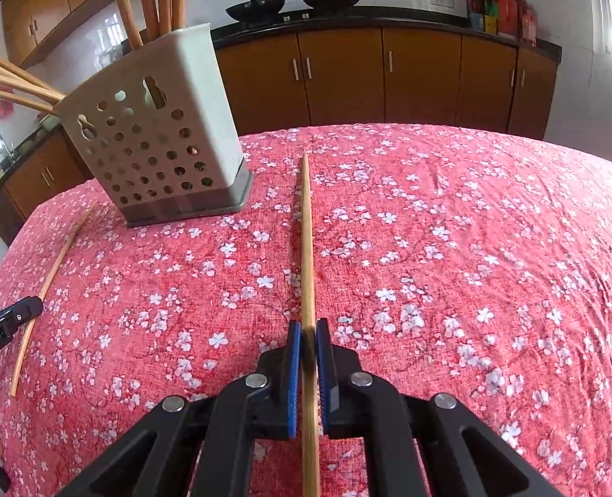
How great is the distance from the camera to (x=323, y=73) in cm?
105.6

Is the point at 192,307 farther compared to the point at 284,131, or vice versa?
the point at 284,131

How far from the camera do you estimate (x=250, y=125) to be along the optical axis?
124.8cm

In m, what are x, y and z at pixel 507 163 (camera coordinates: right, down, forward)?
(0.213, -0.093, 0.218)

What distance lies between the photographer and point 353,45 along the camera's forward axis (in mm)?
945

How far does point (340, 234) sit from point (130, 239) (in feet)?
0.610

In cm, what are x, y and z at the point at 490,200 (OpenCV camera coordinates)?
(15.2, -4.2, 18.3)

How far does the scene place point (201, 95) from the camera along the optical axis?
0.138m

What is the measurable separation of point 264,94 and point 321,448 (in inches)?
52.72

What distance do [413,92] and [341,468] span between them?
56.43 inches

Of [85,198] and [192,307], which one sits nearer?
[192,307]

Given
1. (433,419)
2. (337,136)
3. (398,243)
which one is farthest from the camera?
(337,136)

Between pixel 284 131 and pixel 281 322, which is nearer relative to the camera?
pixel 281 322

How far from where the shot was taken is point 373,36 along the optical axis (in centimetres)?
90.1

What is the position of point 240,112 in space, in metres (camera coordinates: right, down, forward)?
(-0.324, -0.675, 1.192)

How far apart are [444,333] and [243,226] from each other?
150 millimetres

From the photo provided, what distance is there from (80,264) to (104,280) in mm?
62

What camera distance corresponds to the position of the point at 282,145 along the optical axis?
0.271 metres

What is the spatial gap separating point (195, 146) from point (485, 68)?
1.522m

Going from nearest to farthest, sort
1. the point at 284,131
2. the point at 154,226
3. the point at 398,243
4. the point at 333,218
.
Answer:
1. the point at 398,243
2. the point at 333,218
3. the point at 154,226
4. the point at 284,131

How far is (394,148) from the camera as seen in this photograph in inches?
9.71

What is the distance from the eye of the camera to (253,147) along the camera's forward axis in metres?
0.281

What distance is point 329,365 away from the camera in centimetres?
8.5
